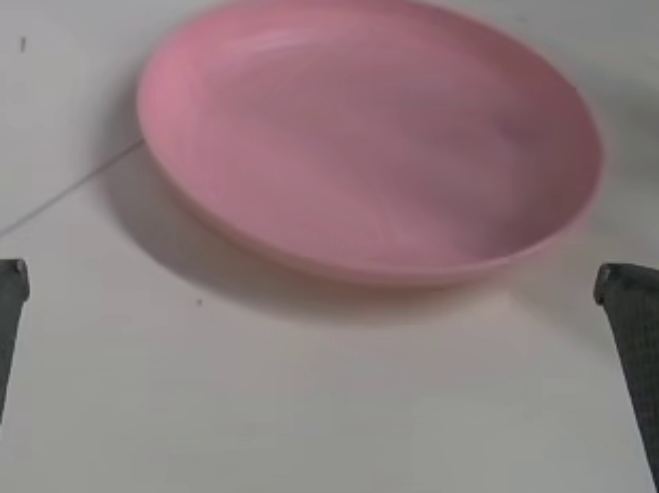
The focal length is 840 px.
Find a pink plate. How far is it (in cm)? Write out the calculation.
Position in the image: (368, 130)
Edge pixels: (137, 93), (598, 185)
Size in the image = √((598 − 137)² + (185 − 93)²) = 470 px
True size ≈ 18.6 cm
Depth = focal length × true size / size in the image = 840 × 18.6 / 470 = 33.2 cm
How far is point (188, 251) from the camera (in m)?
0.32
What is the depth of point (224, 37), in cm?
39.7
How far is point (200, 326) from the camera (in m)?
0.29
